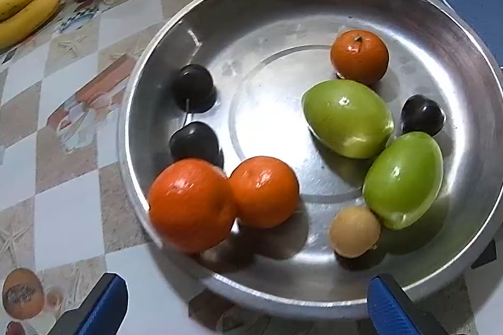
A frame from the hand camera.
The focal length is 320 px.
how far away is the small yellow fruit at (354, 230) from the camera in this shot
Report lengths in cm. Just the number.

14.2

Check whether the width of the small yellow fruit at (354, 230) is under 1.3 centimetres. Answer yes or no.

no

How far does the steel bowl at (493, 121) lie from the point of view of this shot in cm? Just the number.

14.0

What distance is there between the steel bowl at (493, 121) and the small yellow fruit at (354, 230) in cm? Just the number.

10.8

